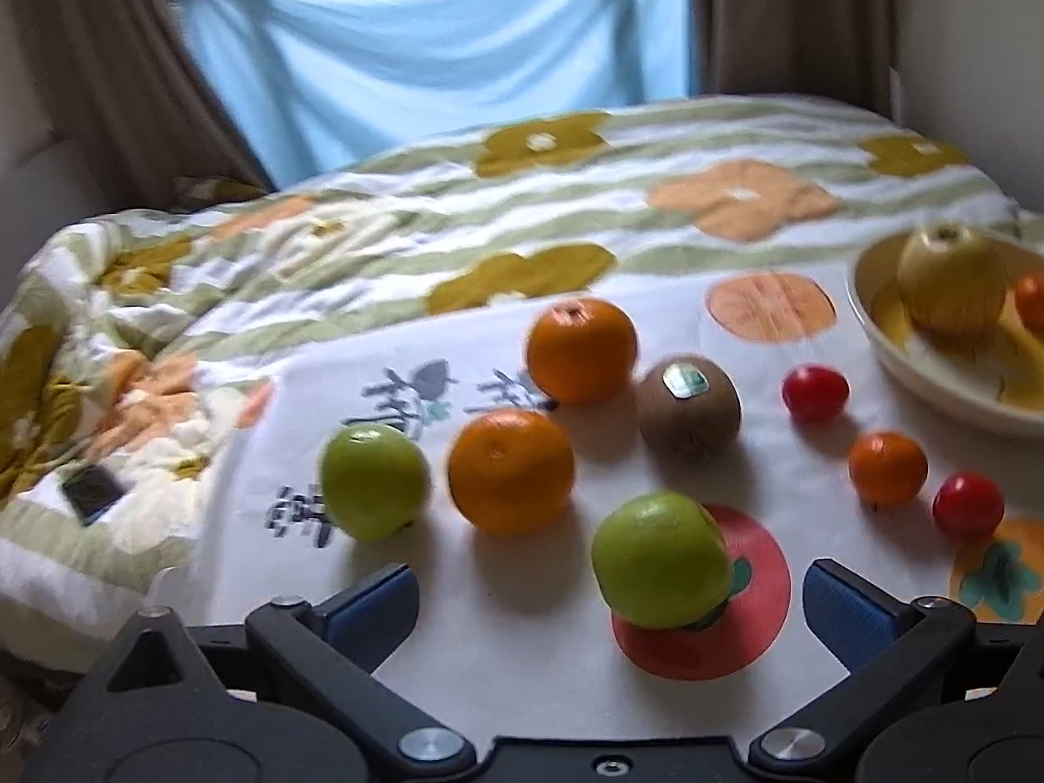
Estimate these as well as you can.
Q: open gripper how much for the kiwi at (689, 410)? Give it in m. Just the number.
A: 0.049
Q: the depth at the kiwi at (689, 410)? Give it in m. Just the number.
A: 0.276
